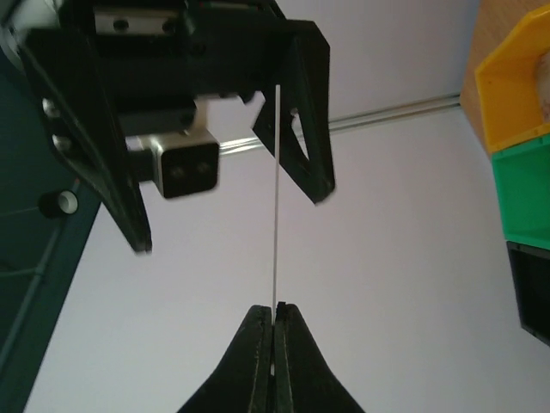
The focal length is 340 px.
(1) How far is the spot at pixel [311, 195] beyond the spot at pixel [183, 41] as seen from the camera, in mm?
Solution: roughly 24mm
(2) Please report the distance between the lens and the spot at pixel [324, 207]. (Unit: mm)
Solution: roughly 715mm
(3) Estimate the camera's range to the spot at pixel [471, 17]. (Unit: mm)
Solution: roughly 626mm
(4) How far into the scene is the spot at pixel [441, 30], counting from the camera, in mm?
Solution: roughly 648mm
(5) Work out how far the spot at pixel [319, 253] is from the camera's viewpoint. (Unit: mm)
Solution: roughly 654mm
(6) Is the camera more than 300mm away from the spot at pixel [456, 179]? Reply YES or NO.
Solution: YES
